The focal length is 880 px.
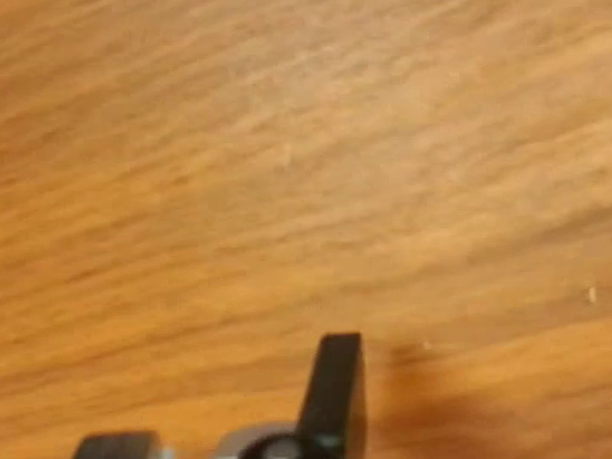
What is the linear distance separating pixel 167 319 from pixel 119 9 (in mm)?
71

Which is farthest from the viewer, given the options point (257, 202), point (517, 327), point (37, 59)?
point (37, 59)

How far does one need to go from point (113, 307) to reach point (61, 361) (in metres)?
0.02

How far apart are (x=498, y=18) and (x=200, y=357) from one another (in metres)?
0.10

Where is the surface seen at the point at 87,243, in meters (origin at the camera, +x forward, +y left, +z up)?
(0.216, 0.050, -0.003)

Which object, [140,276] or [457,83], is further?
[140,276]

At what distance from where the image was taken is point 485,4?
0.583 ft

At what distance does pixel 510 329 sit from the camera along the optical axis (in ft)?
0.57

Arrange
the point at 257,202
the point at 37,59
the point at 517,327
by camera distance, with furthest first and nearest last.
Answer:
1. the point at 37,59
2. the point at 257,202
3. the point at 517,327

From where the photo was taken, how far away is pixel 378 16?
188 mm

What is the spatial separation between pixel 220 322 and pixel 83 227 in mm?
41

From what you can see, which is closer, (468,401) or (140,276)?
(468,401)

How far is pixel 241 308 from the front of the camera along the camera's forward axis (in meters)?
0.20

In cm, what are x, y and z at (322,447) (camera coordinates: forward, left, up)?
(11.7, -0.2, -2.9)

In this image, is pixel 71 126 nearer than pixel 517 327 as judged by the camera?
No

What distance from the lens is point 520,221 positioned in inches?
6.87

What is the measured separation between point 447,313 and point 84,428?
9.3 cm

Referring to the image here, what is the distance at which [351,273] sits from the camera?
18.9cm

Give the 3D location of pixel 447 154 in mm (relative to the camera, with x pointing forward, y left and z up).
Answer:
(181, -29, 16)

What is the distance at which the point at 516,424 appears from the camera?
17.5cm

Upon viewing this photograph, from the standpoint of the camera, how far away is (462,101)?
18.0cm

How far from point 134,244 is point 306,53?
0.06 metres

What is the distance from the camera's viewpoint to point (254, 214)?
19.8cm
